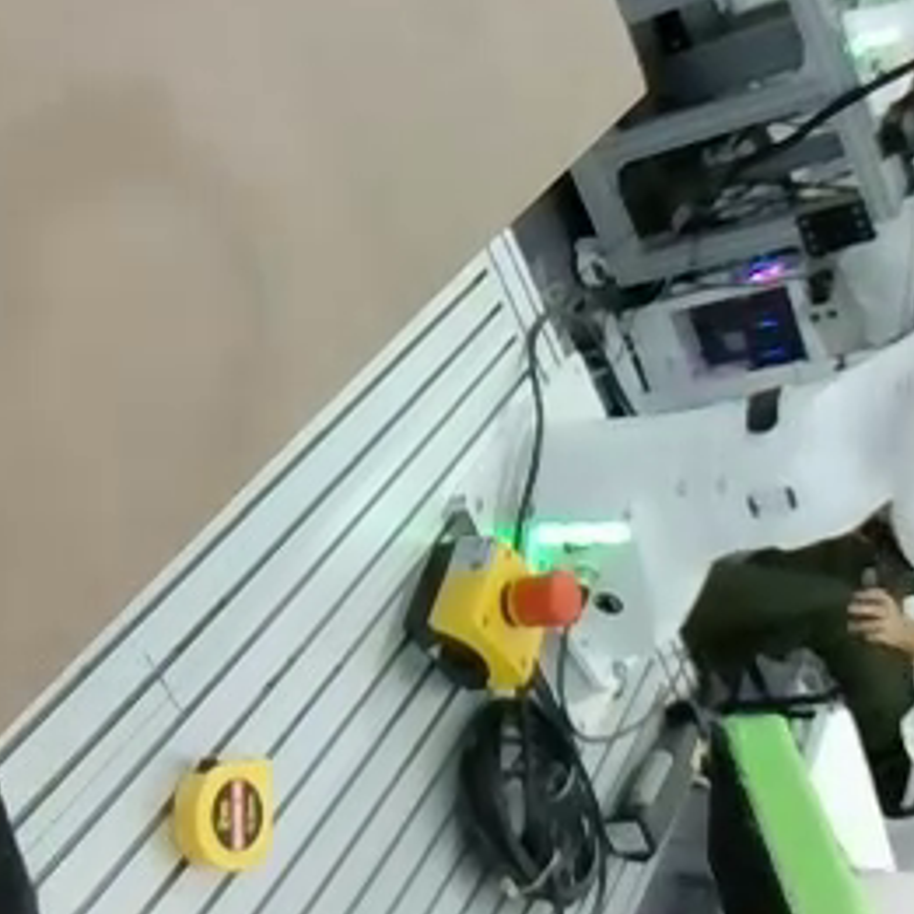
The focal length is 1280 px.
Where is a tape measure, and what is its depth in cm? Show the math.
Location: (222, 803)
Opposite edges: (222, 761), (222, 870)
Apparent size = 870 - 761 = 109 px
True size ≈ 5.9 cm
Depth = focal length × true size / apparent size = 1280 × 5.9 / 109 = 69.3 cm
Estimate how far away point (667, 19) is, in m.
2.984
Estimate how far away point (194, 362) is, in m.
0.529
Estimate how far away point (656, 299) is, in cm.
311.8
